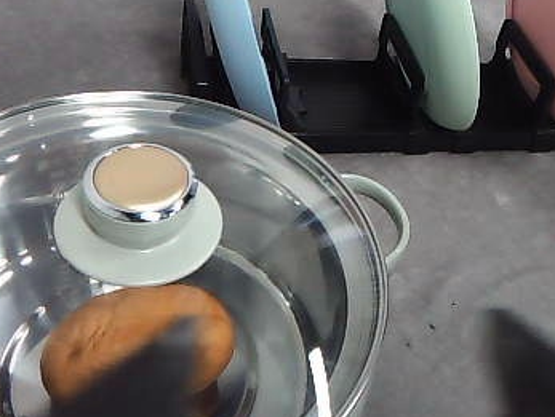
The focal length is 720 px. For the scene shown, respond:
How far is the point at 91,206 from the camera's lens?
307mm

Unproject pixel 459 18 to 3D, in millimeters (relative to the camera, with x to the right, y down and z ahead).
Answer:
(139, -145, 536)

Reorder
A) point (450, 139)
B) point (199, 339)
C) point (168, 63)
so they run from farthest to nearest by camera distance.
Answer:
1. point (168, 63)
2. point (450, 139)
3. point (199, 339)

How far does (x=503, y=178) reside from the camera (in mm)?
642

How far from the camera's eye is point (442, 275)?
1.820 feet

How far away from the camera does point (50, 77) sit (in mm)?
654

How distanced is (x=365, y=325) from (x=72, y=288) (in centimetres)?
19.1

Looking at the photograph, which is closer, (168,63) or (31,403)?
(31,403)

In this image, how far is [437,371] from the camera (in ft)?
1.624

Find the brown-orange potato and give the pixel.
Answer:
[135,341]

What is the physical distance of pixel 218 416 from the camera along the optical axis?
1.383 ft

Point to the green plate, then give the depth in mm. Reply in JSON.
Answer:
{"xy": [432, 7], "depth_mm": 539}

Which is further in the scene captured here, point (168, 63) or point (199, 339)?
point (168, 63)

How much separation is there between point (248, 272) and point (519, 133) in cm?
32.5

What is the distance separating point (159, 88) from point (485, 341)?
14.23 inches

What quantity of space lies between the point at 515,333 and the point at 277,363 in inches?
13.14

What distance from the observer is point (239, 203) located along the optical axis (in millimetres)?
448

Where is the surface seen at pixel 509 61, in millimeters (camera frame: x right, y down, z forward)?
(234, -149, 708)

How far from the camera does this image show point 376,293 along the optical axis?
0.360m
